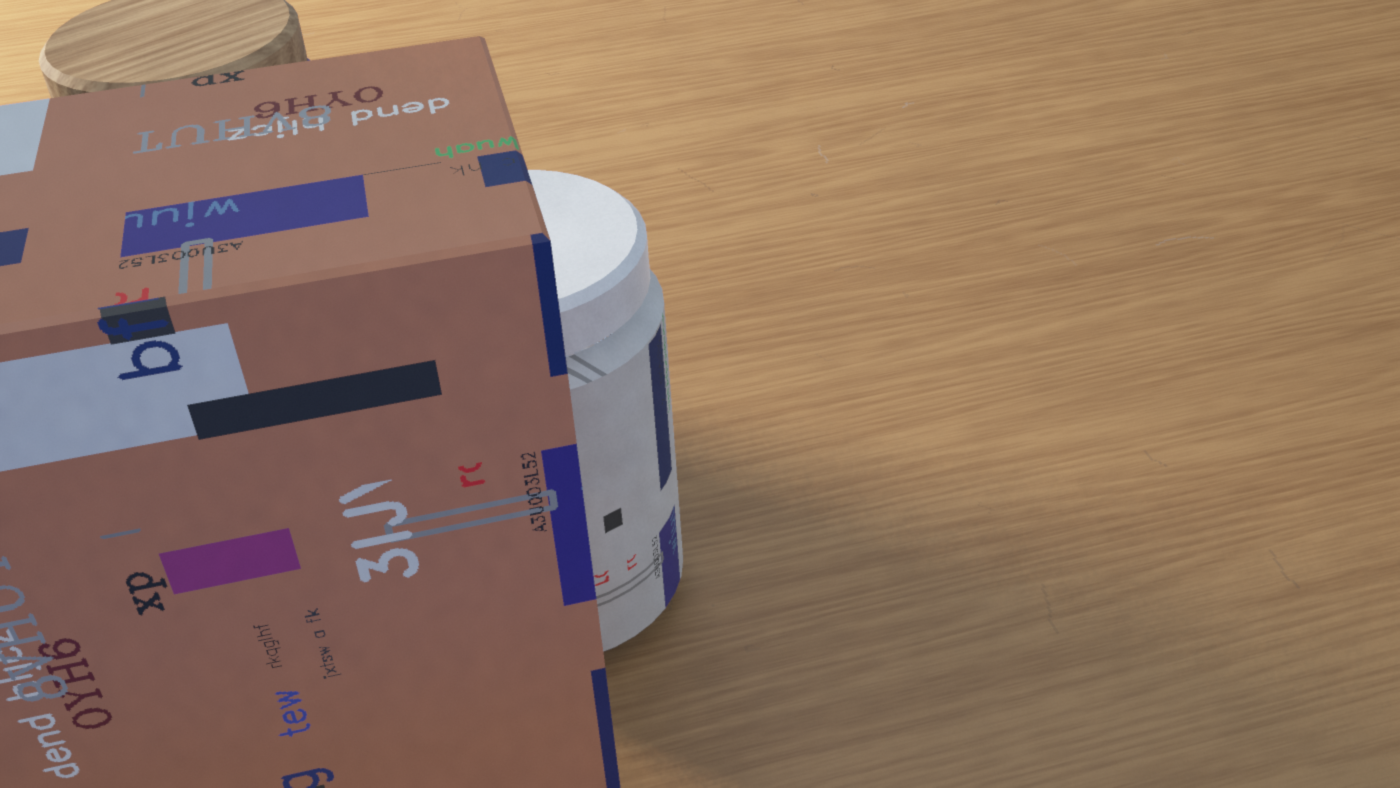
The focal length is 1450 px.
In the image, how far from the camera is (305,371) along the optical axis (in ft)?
0.552

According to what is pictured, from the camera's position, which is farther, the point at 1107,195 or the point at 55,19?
the point at 55,19

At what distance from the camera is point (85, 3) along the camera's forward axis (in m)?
0.719

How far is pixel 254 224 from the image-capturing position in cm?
17.0

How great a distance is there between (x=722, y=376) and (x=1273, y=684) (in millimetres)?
185

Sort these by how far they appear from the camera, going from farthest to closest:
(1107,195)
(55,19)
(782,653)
1. (55,19)
2. (1107,195)
3. (782,653)

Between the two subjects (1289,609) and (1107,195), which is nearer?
(1289,609)

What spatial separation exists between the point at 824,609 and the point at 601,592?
0.206 feet

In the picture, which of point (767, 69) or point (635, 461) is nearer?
point (635, 461)

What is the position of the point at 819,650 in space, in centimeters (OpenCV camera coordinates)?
(3.0, 6.4, 36.4)

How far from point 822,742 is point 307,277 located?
0.216 m

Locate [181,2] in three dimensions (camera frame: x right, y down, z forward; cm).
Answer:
(-14.0, -10.6, 39.2)

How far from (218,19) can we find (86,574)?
0.795 ft

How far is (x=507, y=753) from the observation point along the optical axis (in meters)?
0.216

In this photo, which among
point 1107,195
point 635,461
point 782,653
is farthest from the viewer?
point 1107,195

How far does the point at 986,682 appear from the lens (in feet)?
1.160

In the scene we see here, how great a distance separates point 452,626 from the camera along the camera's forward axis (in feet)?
0.650

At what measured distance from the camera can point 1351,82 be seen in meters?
0.592

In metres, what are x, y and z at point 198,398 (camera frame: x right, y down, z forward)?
(-0.058, 0.001, 0.167)

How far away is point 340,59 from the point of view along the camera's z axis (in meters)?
0.206

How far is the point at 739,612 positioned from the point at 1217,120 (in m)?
0.321

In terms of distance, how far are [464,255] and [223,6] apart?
0.856 ft

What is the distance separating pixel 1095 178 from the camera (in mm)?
541
